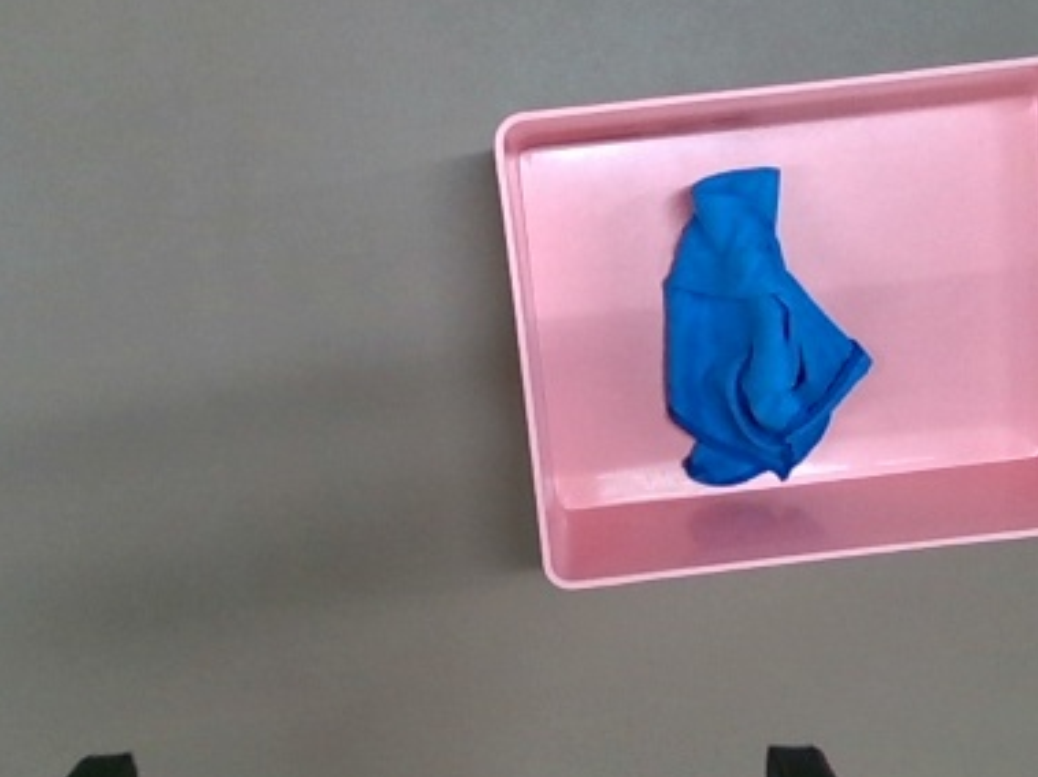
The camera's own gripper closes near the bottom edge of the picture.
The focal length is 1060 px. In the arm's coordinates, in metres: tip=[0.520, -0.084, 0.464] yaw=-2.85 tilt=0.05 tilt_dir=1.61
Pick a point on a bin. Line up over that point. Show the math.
Bin: pixel (532, 381)
Spot straight below the gripper: (508, 353)
Error right in the picture ≈ 0.014 m
Error up in the picture ≈ -0.007 m
Picture right, in the arm's axes = (cos(yaw), sin(yaw)) = (cos(-2.85), sin(-2.85)) = (-0.958, -0.287)
Picture up, in the arm's axes = (-sin(yaw), cos(yaw)) = (0.287, -0.958)
Move = error right × picture right + error up × picture up = 0.014 × (-0.958, -0.287) + (-0.007) × (0.287, -0.958) = (-0.015, 0.003) m
New position = tip + move = (0.520, -0.084) + (-0.015, 0.003) = (0.505, -0.081) m
Distance to move = √((-0.015)² + 0.003²) = 0.015 m
Lined up already (within 0.02 m)? 0.015 < 0.02, so yes
